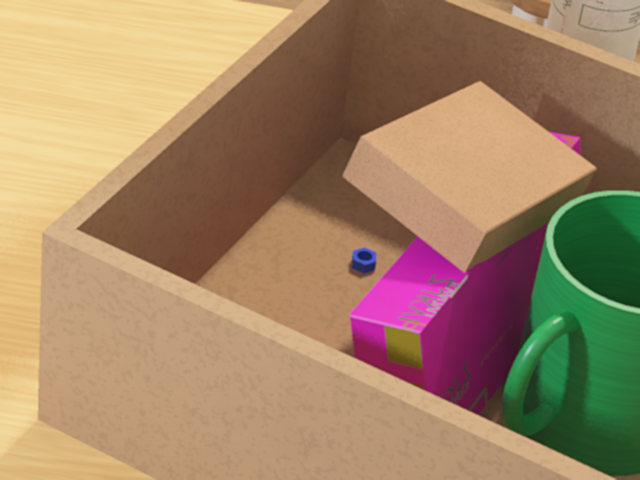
Estimate the real-world distance between the surface at (150,243) and the mug seen at (584,338).
21.9 cm
200 cm: is the box seen at (468,174) farther than that from the camera?
no
how far apart the surface at (618,147) and the nut seen at (365,256)
14.9 cm
What distance separates the surface at (191,266) from the box seen at (468,174)?
16.6 cm
What's the 3D distance the surface at (494,300) to the surface at (194,318)?
17.6 cm
